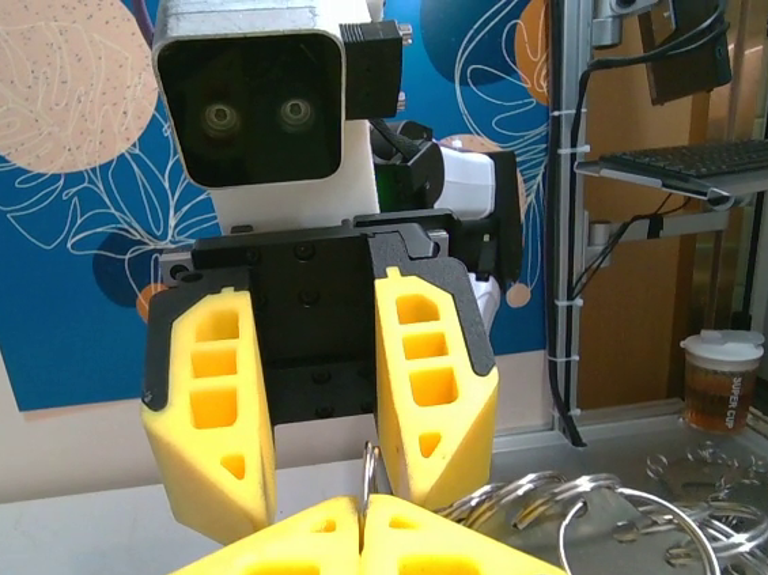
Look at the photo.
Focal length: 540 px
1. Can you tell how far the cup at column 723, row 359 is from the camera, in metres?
Roughly 0.712 metres.
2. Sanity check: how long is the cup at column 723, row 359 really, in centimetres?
Approximately 14.6 centimetres.
